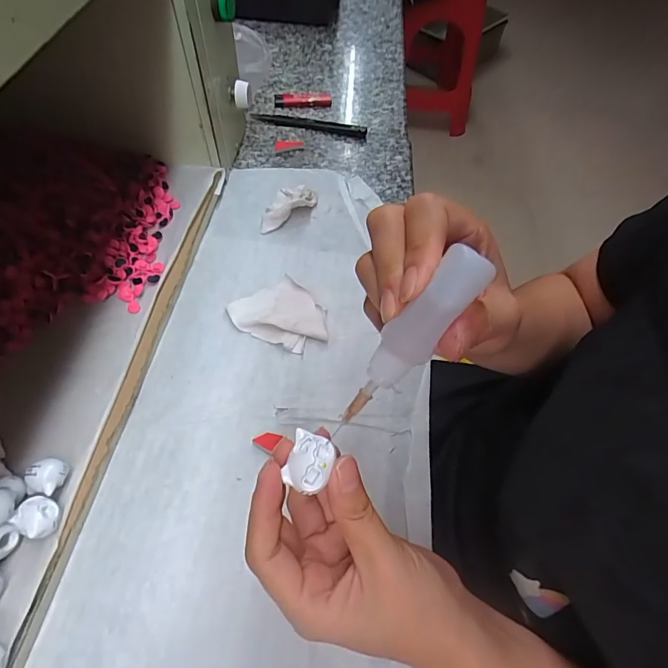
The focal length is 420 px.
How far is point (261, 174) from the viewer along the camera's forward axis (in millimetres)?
498

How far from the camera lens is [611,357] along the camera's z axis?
0.840 feet

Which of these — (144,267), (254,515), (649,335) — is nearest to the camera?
(254,515)

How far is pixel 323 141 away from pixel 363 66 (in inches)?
10.09

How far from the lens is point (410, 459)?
31.6cm

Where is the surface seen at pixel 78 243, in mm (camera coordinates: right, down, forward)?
(-225, -80, 373)

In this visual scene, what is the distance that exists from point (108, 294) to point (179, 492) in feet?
0.60

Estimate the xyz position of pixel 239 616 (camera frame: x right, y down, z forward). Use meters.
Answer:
(-0.057, 0.171, 0.256)

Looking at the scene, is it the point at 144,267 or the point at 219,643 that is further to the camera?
the point at 144,267

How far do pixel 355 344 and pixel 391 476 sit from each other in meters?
0.11

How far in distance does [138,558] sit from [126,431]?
8.9 cm

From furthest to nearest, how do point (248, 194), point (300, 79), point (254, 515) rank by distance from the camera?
1. point (300, 79)
2. point (248, 194)
3. point (254, 515)

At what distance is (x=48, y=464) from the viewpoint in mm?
269

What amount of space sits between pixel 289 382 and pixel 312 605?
186mm

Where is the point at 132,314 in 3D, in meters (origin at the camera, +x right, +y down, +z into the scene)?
(-0.170, -0.017, 0.357)

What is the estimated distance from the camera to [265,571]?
0.18 meters

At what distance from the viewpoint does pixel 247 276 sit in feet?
1.33

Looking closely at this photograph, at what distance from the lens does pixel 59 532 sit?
26.3cm

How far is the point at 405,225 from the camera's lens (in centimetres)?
17.8

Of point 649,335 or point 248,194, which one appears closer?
point 649,335

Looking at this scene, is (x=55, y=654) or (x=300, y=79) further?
(x=300, y=79)

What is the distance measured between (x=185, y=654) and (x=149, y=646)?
2.2 centimetres

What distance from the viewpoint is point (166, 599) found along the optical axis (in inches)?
10.19
